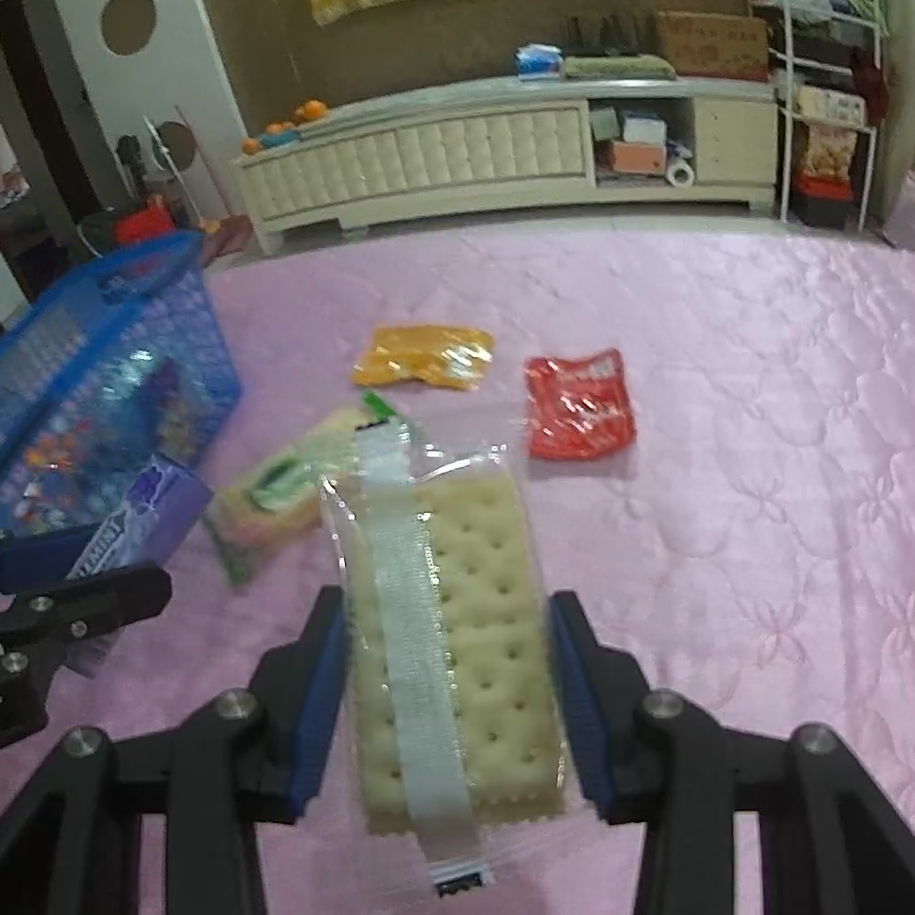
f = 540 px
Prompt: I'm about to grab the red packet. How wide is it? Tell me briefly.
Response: roughly 2.4 inches

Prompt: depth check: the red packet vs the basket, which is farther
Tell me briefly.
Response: The more distant is the red packet.

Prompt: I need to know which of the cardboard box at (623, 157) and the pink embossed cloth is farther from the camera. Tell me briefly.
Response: The cardboard box.

